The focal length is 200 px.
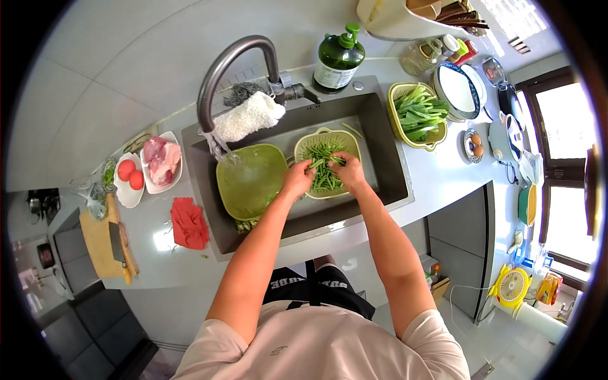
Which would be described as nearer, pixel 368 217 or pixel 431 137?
pixel 368 217

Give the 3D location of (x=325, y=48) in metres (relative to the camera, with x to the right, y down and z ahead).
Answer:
(0.053, -0.333, 0.360)

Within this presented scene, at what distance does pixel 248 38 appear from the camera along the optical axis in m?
0.206

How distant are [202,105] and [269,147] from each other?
1.393ft

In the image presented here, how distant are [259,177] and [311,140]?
23.1 centimetres

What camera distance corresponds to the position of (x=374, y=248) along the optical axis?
419 mm

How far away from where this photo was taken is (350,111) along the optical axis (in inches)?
29.53

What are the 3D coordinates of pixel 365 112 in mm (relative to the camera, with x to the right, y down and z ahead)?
(242, -307, 684)

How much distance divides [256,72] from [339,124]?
1.400 ft

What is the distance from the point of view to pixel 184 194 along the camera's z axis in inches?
20.77

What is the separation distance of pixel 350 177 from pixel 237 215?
1.299 ft

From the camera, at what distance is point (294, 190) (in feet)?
1.546

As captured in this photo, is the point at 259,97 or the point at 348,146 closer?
the point at 259,97

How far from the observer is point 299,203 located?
748 mm

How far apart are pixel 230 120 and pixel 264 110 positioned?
0.080 m

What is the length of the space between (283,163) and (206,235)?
35.8cm

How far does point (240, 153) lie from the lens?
0.644 m

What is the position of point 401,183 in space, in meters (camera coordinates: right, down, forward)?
(0.322, -0.028, 0.581)

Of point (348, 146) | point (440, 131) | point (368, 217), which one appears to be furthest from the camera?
point (348, 146)

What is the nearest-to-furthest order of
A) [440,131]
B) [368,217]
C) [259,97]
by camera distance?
[259,97] → [368,217] → [440,131]

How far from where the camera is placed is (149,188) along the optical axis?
0.463 metres

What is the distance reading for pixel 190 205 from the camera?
0.527 meters

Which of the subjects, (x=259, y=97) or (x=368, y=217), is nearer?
(x=259, y=97)
